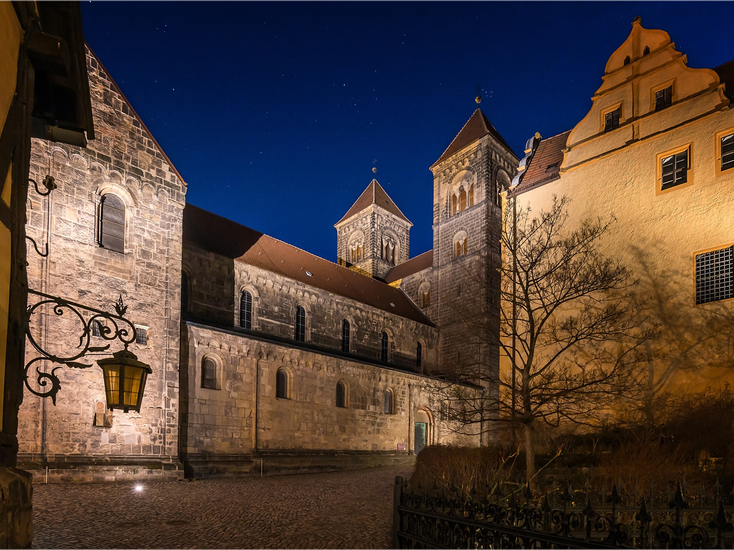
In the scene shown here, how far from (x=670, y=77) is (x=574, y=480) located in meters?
13.0

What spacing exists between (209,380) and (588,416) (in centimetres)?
1585

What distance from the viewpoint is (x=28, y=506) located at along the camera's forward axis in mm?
5162

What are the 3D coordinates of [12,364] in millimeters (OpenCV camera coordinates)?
(-3428, 866, 5067)

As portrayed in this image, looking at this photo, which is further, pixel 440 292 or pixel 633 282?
pixel 440 292

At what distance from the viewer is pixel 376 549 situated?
8335 mm

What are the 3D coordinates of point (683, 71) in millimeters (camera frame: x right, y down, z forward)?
(9982, -6442, 15904)

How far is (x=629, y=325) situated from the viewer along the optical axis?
15.6 meters

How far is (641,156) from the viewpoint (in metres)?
16.4

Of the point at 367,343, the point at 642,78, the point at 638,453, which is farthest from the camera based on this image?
the point at 367,343

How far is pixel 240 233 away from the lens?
98.3 ft

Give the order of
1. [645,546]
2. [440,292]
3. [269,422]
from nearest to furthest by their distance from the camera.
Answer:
[645,546], [269,422], [440,292]

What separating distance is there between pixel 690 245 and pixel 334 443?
19.0 meters

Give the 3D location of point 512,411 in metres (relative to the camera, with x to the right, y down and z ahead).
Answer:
(3.21, 3.02, 11.26)

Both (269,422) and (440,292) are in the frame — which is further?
(440,292)

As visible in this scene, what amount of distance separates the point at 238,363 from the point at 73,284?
7.98 meters

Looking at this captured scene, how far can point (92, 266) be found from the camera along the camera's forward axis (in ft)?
58.2

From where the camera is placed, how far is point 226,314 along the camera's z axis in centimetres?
2612

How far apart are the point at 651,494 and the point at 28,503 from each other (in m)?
6.25

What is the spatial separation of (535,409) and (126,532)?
332 inches

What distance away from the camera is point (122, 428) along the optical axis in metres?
17.3

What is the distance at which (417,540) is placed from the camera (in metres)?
5.74
